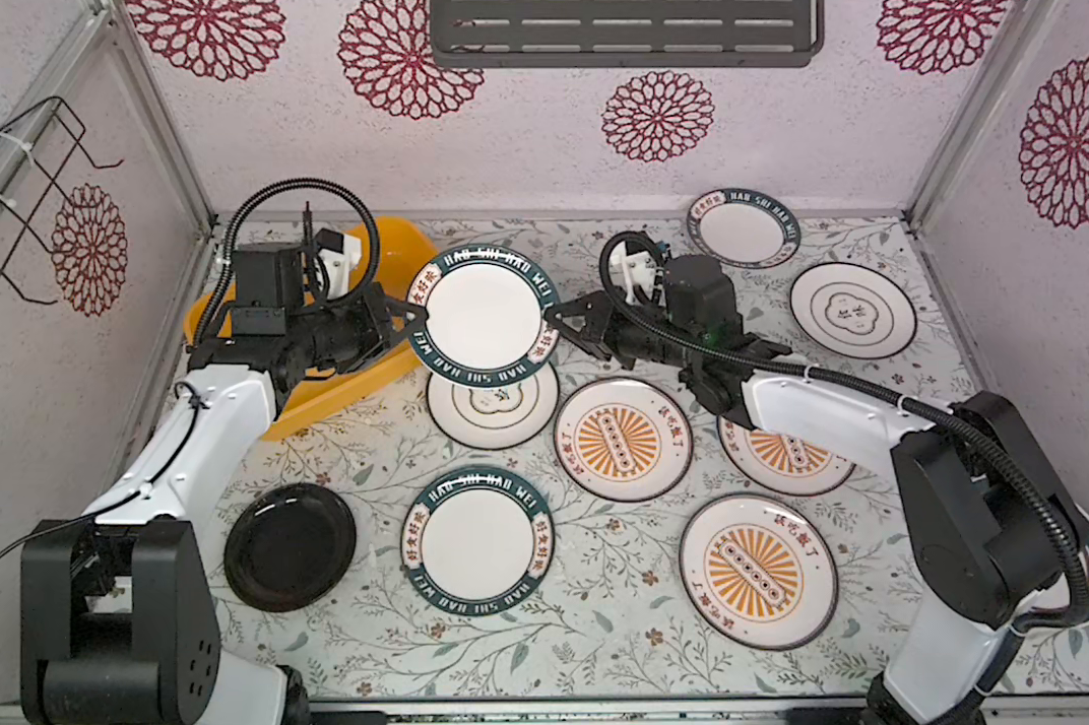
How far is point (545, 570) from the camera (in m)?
0.861
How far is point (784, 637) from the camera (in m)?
0.820
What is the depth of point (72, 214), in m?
0.943
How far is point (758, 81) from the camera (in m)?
1.113
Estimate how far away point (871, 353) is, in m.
1.063
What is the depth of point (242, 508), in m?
0.917
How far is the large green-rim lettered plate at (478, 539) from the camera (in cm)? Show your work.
Actual size ≈ 18.0 cm
Edges: (424, 485), (533, 593)
Apparent size = sqrt((533 - 424)^2 + (593 - 485)^2) = 153 px
Focal length ≈ 760 px
Depth = focal length * actual size / apparent size = 760 * 18.0 / 153 = 89.4 cm
